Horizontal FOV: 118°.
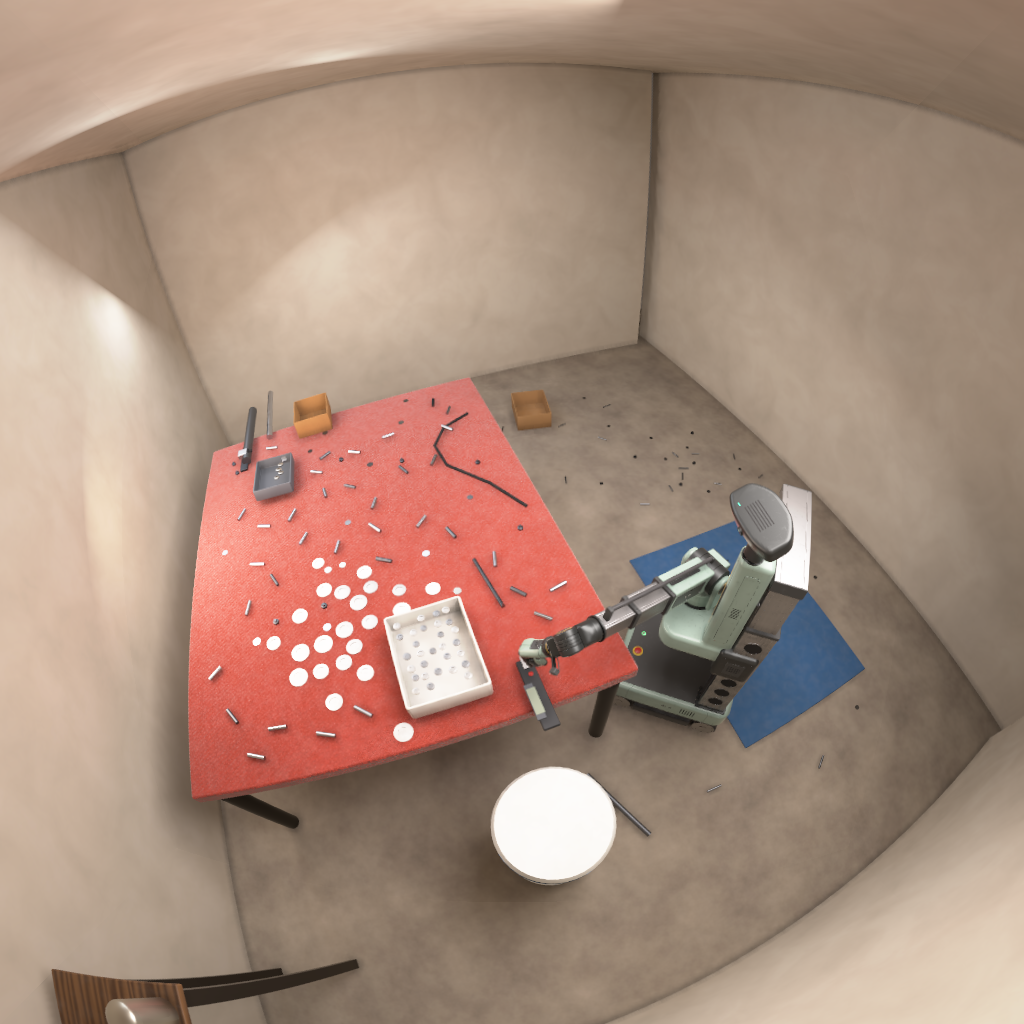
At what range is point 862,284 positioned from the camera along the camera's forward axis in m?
2.16

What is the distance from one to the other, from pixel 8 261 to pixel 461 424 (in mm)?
2355

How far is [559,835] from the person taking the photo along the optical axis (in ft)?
4.31

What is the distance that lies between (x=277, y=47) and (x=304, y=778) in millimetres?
2424

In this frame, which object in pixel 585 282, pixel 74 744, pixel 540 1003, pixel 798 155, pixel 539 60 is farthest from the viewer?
pixel 585 282

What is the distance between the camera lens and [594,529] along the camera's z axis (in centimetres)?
300.2

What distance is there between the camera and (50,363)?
139.2 centimetres

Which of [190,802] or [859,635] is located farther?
[859,635]

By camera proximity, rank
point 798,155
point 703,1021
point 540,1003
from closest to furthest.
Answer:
1. point 703,1021
2. point 540,1003
3. point 798,155

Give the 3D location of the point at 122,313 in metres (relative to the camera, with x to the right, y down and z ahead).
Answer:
(-2.262, -1.153, 2.102)

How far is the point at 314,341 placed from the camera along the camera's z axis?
354.7 cm

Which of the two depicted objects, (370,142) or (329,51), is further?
(370,142)

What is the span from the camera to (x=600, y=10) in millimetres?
1007

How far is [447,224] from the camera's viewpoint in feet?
10.76

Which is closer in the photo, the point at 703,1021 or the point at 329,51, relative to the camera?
the point at 703,1021

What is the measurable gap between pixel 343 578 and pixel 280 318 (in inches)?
98.07

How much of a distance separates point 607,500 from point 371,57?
293.5 cm

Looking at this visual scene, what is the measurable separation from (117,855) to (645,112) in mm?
5390

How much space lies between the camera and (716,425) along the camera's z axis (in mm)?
3678

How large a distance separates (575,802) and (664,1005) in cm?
105.3

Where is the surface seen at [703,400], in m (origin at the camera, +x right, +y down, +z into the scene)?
(1.620, -0.943, 3.923)

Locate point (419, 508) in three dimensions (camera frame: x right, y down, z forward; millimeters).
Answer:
(-404, -15, 2145)

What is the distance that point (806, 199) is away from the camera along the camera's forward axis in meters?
2.26
